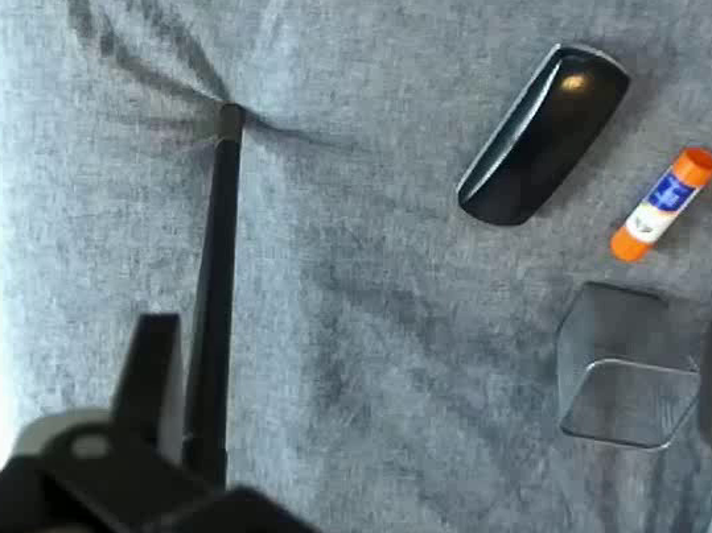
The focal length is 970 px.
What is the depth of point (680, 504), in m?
0.887
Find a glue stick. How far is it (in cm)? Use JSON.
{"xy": [665, 202], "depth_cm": 74.3}
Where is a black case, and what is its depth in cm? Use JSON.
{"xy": [546, 135], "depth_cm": 71.5}
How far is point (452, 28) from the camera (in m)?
0.710
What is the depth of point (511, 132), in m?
0.725
